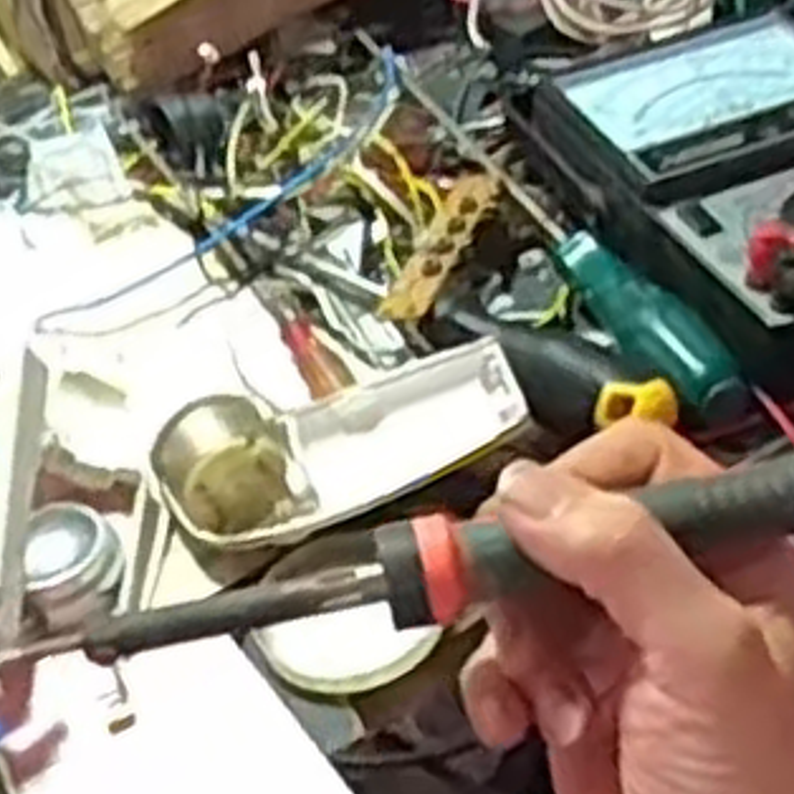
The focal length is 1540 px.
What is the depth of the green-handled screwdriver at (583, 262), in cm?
59.9
